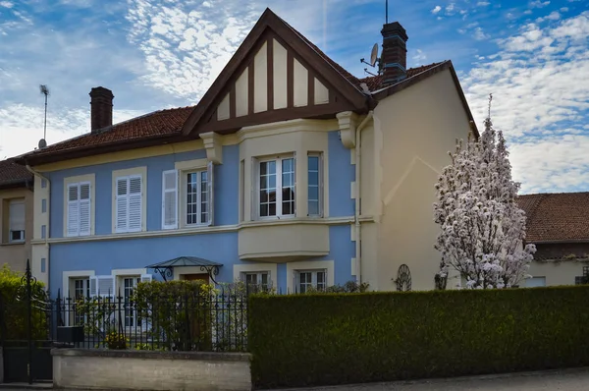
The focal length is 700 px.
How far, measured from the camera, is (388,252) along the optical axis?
16.8 m

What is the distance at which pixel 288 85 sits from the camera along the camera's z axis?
56.0 feet

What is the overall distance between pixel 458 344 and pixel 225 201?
8.07 m

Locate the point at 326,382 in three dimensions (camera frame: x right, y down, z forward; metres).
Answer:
(0.56, 3.27, 12.27)

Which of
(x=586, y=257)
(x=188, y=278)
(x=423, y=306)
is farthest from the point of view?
(x=586, y=257)

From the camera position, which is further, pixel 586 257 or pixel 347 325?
pixel 586 257

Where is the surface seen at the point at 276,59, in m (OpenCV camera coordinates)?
(-0.45, -3.35, 17.31)

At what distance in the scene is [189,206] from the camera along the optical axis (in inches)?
757

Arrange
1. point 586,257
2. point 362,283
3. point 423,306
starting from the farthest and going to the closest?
1. point 586,257
2. point 362,283
3. point 423,306

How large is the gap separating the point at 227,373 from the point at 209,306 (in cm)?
147

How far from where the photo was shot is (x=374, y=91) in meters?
16.5

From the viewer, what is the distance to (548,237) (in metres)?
30.3

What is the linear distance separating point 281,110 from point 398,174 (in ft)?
10.9

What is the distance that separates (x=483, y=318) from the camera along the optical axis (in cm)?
1234

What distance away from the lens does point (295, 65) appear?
668 inches

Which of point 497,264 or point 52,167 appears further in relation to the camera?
point 52,167

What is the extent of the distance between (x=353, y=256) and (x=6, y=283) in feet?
25.3

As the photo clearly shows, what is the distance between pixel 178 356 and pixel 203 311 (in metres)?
1.01

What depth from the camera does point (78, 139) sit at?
2300 centimetres

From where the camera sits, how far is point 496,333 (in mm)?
12242

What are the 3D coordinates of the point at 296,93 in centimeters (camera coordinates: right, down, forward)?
(6, -245, 1695)

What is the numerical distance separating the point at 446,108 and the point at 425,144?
193cm

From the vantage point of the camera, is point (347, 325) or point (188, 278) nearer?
point (347, 325)
